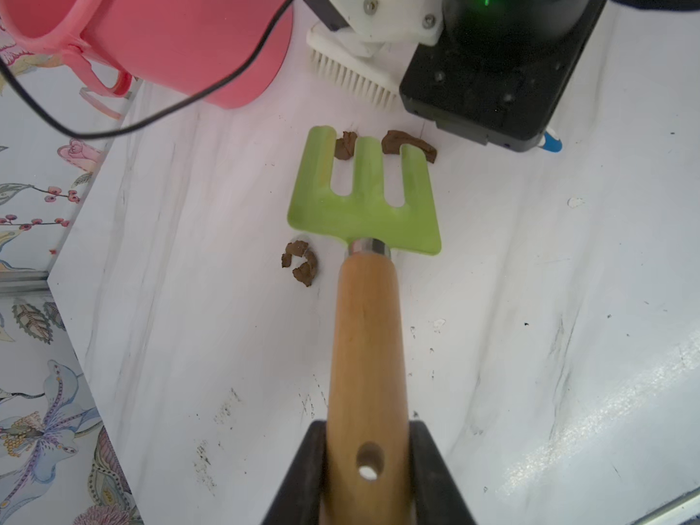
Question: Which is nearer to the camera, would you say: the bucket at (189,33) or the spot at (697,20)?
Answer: the spot at (697,20)

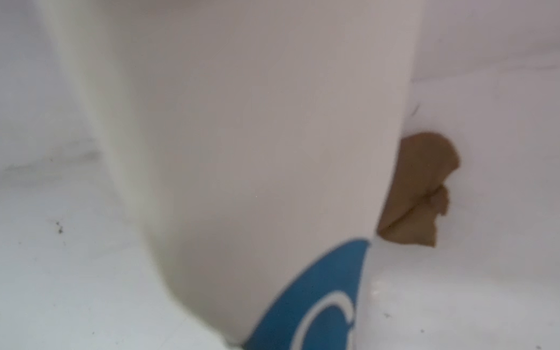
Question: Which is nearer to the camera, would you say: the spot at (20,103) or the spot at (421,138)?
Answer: the spot at (421,138)

